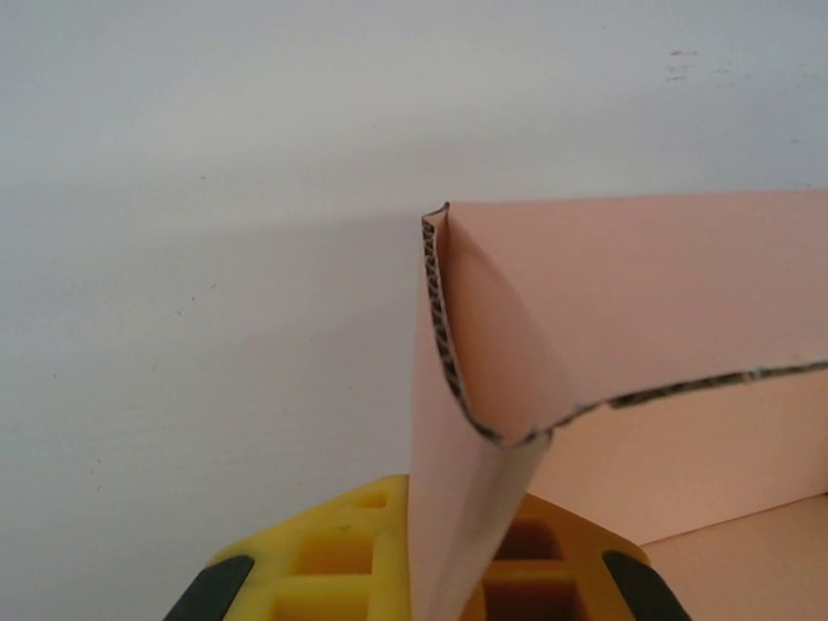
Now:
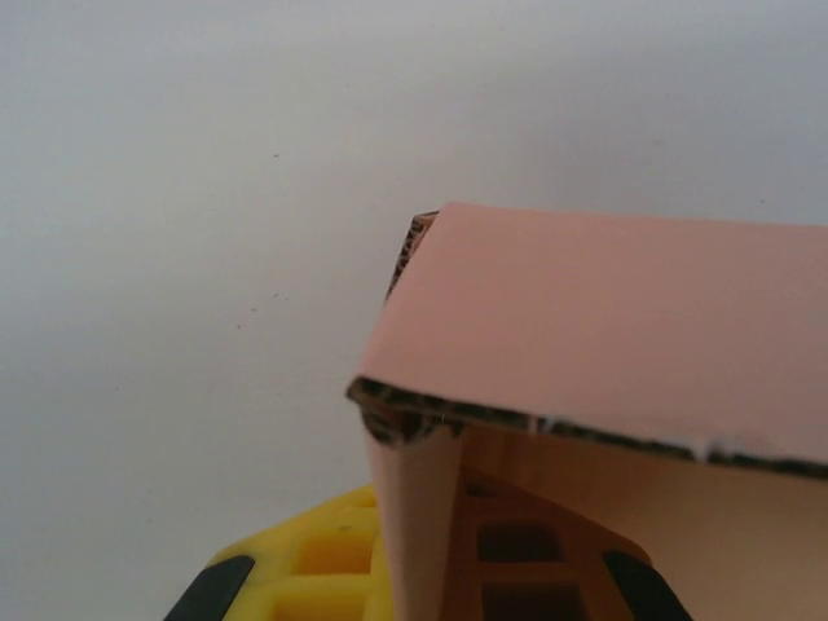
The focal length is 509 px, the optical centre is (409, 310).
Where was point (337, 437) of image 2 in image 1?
[276, 395]
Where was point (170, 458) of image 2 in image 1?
[115, 433]
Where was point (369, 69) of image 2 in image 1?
[275, 117]
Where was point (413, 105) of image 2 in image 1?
[315, 144]
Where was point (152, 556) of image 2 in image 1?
[102, 522]
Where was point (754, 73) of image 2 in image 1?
[556, 127]
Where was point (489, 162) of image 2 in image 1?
[380, 184]
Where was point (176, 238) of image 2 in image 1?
[108, 248]
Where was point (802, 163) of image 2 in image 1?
[593, 183]
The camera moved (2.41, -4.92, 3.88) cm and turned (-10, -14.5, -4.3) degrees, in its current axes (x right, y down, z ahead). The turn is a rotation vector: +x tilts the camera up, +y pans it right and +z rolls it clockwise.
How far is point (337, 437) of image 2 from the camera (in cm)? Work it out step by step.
Match in image 1: (276, 395)
Lens distortion: small
Without the rotation = (276, 395) rotated by (10, 14.5, 4.3) degrees = (406, 299)
Shift in y = 299 - 437 = -138 px
Pixels from centre = 299 - 310 = -11 px
Depth = (focal length × move down - pixels from centre × move ahead) / shift = (509 × (-4.92) - (-11) × 3.88) / (-138) = (-2504.28 - (-42.68)) / (-138) = -2461.6 / (-138) = 17.8 cm
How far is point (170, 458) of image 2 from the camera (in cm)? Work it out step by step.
Match in image 1: (115, 433)
Lens distortion: small
Without the rotation = (115, 433) rotated by (10, 14.5, 4.3) degrees = (268, 319)
Shift in y = 319 - 458 = -139 px
Pixels from centre = 319 - 310 = 9 px
Depth = (focal length × move down - pixels from centre × move ahead) / shift = (509 × (-4.92) - 9 × 3.88) / (-139) = (-2504.28 - 34.92) / (-139) = -2539.2 / (-139) = 18.3 cm
